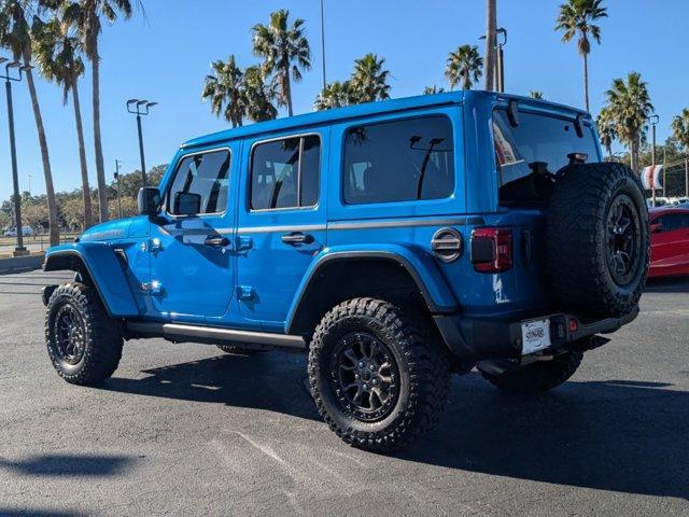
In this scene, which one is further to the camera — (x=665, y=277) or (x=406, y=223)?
(x=665, y=277)

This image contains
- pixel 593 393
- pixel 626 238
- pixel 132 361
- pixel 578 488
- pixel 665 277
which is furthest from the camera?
pixel 665 277

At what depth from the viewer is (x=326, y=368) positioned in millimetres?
4250

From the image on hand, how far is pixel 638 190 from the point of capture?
4082mm

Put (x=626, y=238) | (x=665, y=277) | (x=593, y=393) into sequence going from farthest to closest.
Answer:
(x=665, y=277) → (x=593, y=393) → (x=626, y=238)

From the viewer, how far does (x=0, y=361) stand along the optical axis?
7262 mm

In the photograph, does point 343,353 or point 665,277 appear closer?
point 343,353

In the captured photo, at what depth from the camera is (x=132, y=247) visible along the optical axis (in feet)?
18.6

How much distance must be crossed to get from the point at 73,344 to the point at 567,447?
14.5ft

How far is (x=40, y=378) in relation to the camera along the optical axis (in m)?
6.34

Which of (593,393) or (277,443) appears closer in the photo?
(277,443)

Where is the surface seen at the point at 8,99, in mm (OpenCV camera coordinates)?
(-14273, -6737, 27844)

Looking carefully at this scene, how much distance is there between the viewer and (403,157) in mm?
4059

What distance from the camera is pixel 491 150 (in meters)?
3.74

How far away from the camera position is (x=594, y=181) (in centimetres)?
372

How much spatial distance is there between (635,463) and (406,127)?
7.81 feet

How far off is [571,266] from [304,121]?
204 cm

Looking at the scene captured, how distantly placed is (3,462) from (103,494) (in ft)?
3.26

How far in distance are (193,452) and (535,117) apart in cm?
312

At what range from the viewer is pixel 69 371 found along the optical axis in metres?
6.02

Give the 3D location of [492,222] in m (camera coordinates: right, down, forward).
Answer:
(0.82, -0.20, 3.64)

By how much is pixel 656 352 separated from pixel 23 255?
30.0 m

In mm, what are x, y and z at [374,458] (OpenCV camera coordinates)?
(181, 1221, 4012)
